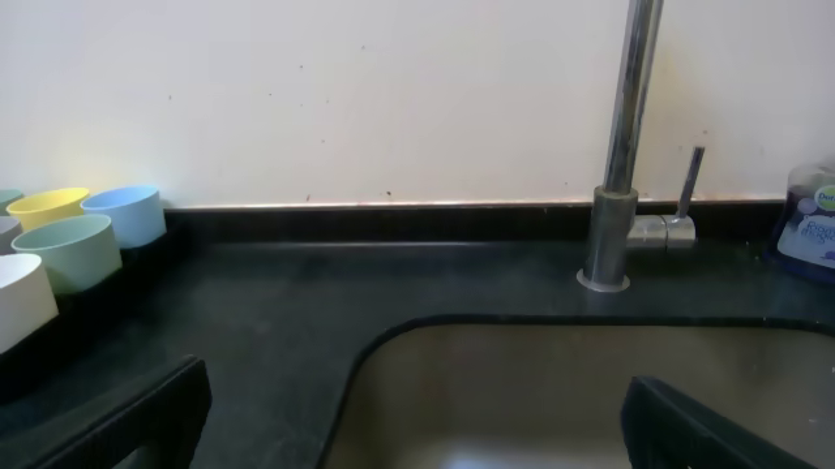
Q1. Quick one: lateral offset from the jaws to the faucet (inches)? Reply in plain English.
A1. Just about 7.2 inches to the right.

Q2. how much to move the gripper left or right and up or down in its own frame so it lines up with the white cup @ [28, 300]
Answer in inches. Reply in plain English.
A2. Shift 12.2 inches to the left and 4.9 inches down.

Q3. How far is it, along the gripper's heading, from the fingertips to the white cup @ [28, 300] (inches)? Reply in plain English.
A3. 7.8 inches from the fingertips.

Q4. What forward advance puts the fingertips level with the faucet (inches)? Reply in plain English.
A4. 11.0 inches.

